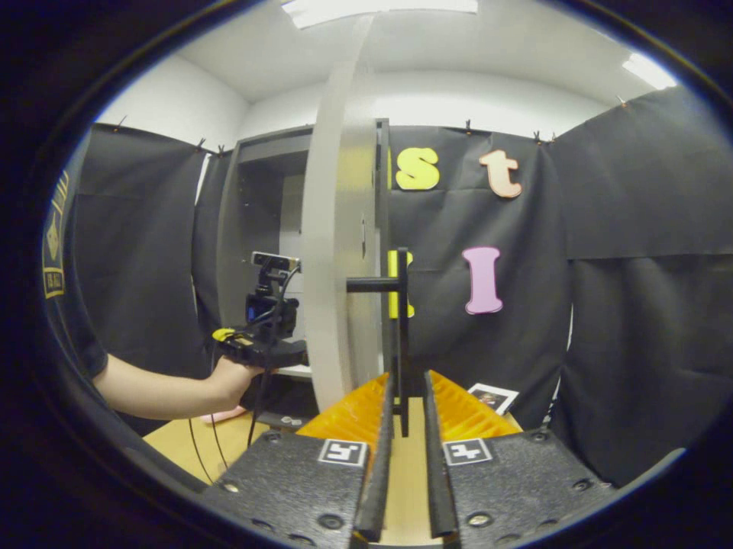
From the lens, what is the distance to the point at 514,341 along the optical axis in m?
0.650

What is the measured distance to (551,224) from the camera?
62.3 centimetres

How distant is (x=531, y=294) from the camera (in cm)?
64.1

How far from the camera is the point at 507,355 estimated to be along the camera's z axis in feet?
2.145

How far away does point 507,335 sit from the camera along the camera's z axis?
25.81 inches

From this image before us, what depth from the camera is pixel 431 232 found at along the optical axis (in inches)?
27.42

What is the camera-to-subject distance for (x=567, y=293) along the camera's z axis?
0.613m
